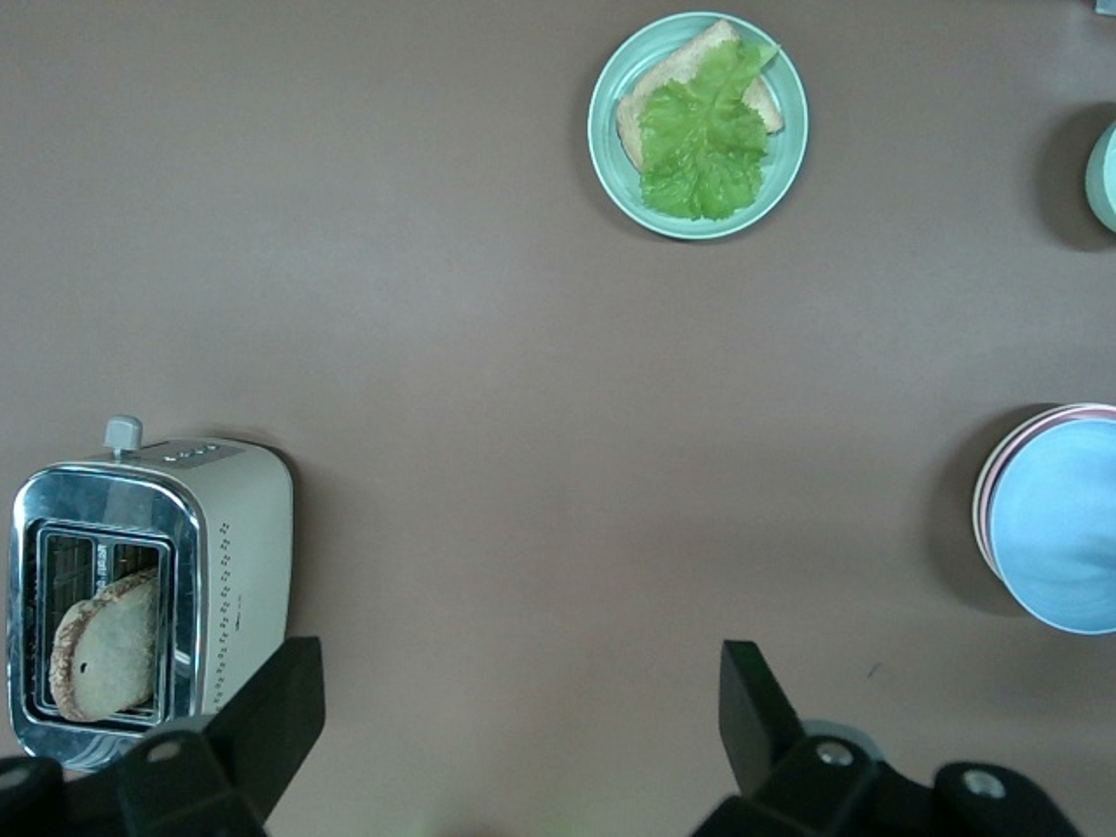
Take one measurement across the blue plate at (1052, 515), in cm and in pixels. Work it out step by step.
True size ≈ 18.7 cm
Edges: (1052, 428), (1052, 625)
Size in pixels = 625 - 428 = 197 px
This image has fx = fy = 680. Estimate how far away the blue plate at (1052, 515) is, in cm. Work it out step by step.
Depth = focal length * true size / size in pixels = 680 * 18.7 / 197 = 64.5 cm
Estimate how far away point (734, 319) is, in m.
0.654
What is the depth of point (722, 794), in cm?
70.4
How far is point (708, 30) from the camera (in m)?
0.598
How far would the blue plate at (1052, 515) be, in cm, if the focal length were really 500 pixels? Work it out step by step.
Depth = focal length * true size / size in pixels = 500 * 18.7 / 197 = 47.5 cm
